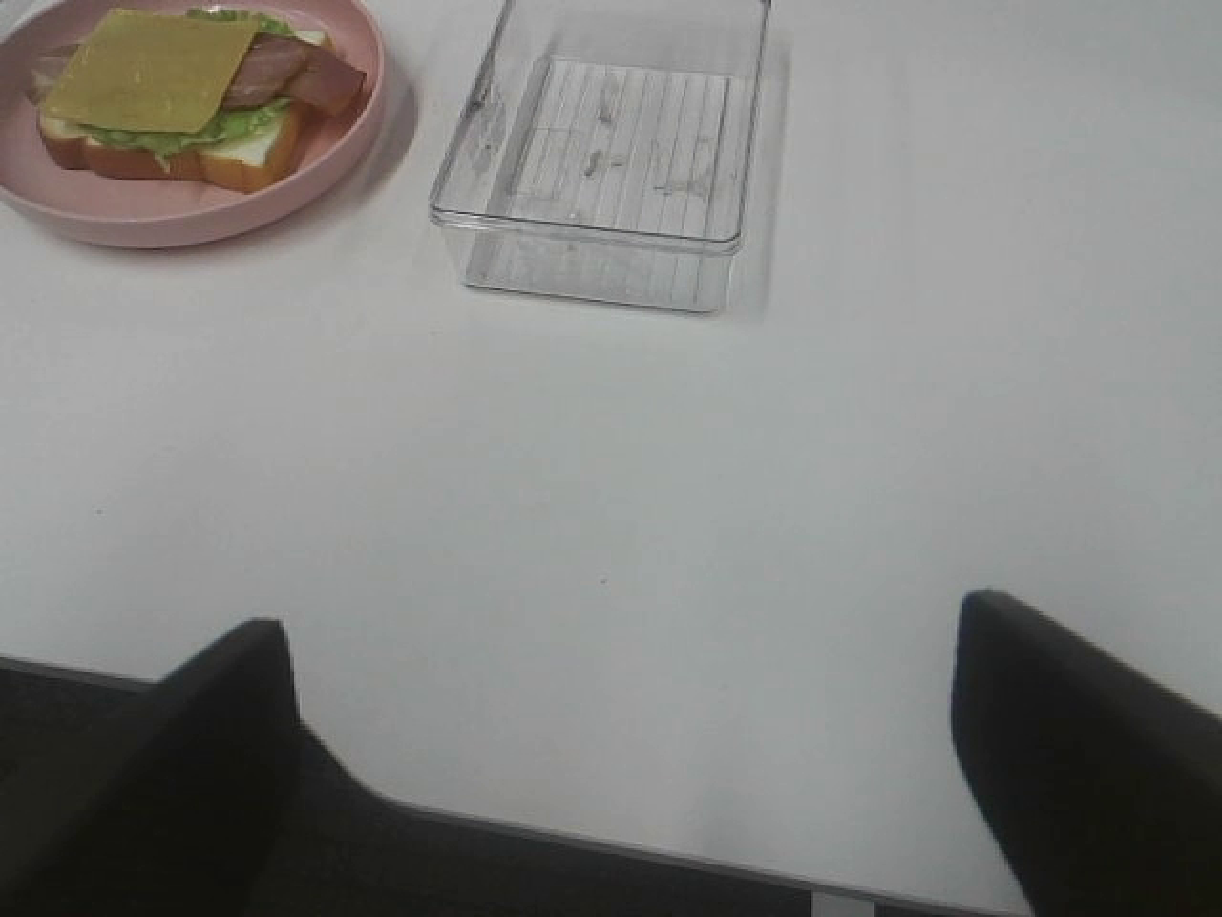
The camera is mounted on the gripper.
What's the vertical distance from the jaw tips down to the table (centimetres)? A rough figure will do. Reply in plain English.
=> The tips are 20 cm up.
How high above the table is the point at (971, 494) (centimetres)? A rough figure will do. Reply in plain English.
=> Its height is 0 cm.
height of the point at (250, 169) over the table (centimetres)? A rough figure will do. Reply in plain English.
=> Its height is 2 cm.
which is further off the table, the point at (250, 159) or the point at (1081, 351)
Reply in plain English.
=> It's the point at (250, 159).
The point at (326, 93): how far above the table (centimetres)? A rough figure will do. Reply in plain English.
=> It's 3 cm up.
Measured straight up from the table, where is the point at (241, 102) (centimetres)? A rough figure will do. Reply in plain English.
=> It's 3 cm up.
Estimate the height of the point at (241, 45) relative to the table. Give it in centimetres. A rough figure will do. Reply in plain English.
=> It's 4 cm up.
